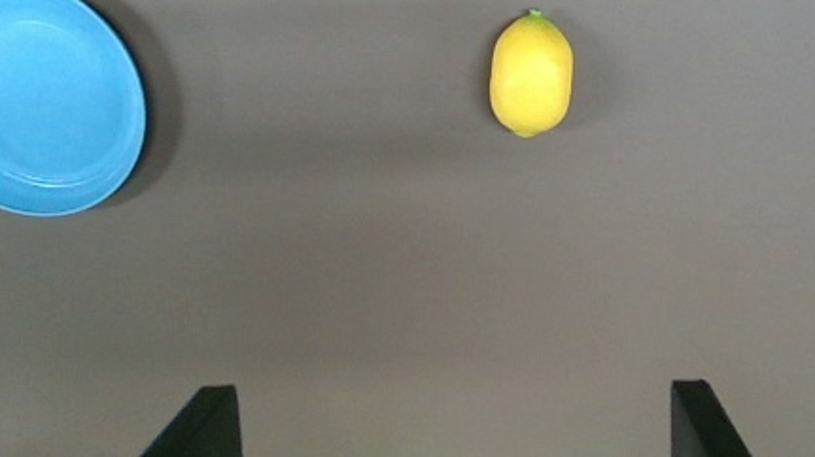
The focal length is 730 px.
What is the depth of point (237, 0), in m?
0.568
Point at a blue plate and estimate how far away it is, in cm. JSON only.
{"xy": [19, 85], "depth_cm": 58.7}
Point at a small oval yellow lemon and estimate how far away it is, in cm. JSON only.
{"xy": [532, 55], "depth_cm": 51.2}
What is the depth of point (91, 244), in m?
0.637
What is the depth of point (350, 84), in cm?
58.4
